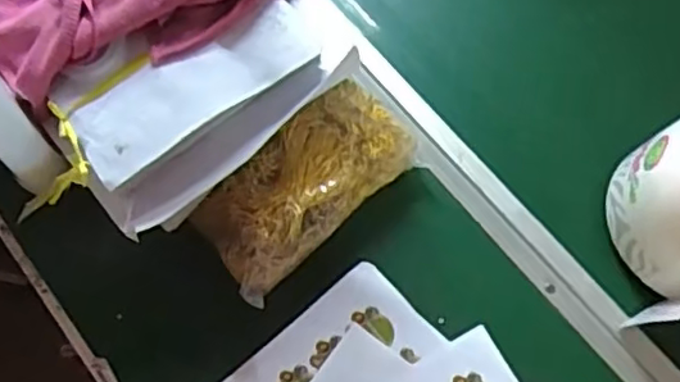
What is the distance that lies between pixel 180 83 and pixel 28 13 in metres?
0.125

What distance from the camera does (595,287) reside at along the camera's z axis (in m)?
0.629

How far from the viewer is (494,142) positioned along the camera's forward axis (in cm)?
70.6

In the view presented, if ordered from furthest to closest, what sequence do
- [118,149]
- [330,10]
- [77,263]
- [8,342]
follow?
[8,342], [330,10], [77,263], [118,149]

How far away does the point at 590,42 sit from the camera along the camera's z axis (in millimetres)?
731

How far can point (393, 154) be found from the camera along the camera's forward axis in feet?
1.986

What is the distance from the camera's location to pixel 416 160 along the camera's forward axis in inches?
24.89

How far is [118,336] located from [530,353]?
1.105 ft

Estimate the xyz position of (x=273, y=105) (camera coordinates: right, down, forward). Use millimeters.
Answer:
(-49, -63, 541)

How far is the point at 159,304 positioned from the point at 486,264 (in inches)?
11.62

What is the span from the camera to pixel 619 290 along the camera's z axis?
642 mm

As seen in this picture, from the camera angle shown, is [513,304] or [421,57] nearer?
[513,304]

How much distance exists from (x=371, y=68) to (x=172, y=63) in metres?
0.197

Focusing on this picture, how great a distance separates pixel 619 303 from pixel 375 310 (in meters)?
0.203

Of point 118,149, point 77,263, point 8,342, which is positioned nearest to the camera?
point 118,149

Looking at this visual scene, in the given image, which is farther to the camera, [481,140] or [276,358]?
[481,140]

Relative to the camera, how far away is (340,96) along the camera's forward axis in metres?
0.590

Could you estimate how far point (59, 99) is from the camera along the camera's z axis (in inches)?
20.27

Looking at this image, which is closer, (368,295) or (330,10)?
(368,295)

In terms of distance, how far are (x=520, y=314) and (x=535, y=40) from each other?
0.904 ft

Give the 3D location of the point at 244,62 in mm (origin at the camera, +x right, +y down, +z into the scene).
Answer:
(-69, -93, 521)

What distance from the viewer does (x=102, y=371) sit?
0.558m

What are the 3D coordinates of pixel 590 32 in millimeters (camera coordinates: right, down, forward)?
(238, -153, 733)
